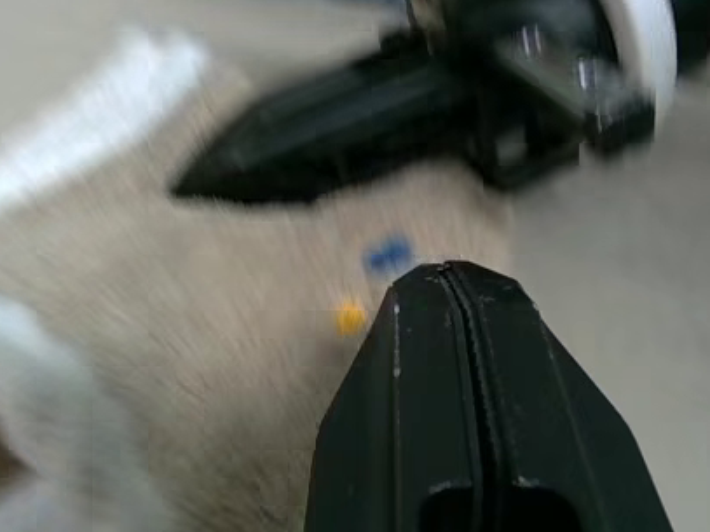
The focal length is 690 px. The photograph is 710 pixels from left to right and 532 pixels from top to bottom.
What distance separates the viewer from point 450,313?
0.253 ft

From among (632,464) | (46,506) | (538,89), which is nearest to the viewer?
(632,464)

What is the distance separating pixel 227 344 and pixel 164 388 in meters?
0.014

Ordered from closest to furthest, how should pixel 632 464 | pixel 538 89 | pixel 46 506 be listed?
pixel 632 464 → pixel 46 506 → pixel 538 89

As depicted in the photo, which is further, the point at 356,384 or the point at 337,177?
the point at 337,177

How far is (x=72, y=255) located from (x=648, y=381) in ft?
0.409

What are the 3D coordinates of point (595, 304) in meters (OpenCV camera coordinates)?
(0.061, 0.010, 0.173)

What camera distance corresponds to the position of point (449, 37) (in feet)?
0.512

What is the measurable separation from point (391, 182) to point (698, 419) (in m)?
0.089

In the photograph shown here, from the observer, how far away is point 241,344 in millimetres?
120

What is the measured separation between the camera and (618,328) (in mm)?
167

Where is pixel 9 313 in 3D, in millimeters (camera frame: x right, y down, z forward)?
(-54, 7, 110)

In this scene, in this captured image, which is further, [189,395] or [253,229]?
[253,229]

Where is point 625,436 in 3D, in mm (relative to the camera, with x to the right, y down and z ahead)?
(26, 16, 65)

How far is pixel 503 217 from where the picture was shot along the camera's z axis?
7.25 inches

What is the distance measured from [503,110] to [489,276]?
8.9 centimetres

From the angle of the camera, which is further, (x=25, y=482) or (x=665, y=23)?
(x=665, y=23)

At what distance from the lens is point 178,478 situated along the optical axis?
0.099 metres

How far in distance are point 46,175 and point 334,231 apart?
0.229ft

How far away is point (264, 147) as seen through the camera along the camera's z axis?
157 mm

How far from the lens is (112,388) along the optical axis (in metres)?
0.108

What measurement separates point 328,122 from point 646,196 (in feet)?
0.403

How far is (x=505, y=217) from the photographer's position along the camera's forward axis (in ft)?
0.608
